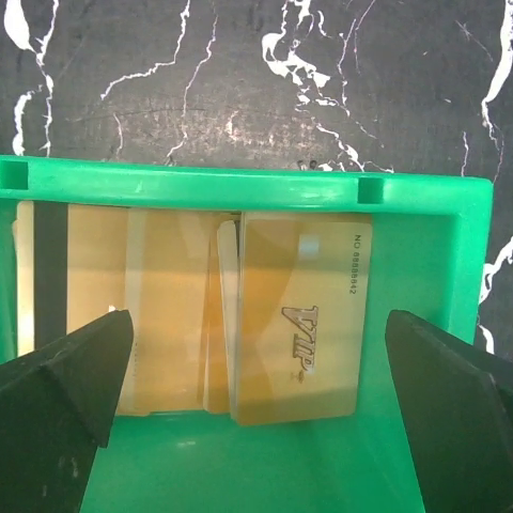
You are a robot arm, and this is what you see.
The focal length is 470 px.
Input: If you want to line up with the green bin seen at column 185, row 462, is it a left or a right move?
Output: Relative to the end effector, the green bin seen at column 185, row 462 falls on the left.
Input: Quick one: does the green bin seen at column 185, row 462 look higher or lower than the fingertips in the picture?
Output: The green bin seen at column 185, row 462 is lower in the picture.
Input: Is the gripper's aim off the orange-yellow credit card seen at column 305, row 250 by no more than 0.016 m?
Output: No.
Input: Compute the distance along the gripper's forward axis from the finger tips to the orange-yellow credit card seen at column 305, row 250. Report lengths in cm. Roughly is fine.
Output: Moving straight along its axis, the tool tip reaches the level of the orange-yellow credit card seen at column 305, row 250 after 4 cm.
